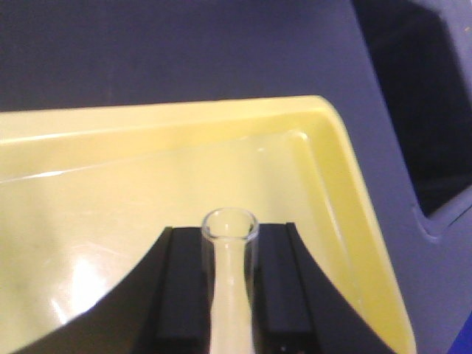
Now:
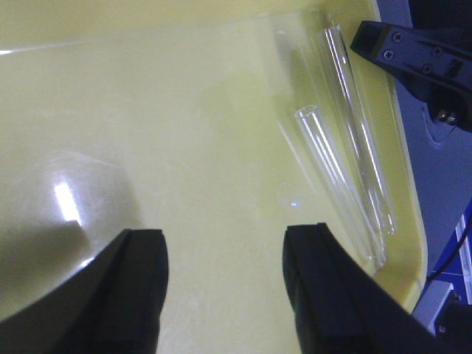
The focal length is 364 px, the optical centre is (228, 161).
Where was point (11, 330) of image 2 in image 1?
on the gripper
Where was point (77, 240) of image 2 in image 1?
hidden
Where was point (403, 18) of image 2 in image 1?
[386, 130]
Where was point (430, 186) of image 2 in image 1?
[430, 283]
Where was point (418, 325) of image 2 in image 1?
on the gripper
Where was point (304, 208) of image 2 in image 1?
hidden
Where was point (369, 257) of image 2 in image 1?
hidden
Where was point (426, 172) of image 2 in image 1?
[424, 268]
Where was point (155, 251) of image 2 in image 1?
on the gripper
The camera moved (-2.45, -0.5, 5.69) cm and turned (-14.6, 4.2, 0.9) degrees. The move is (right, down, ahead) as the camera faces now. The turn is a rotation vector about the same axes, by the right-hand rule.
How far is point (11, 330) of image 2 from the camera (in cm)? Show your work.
Same point in image 1: it moves with the camera, so can't triangulate
Depth by eye ~ 6.4 cm
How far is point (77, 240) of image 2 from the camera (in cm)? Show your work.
Same point in image 1: hidden, so can't triangulate
Depth by eye ~ 15.4 cm
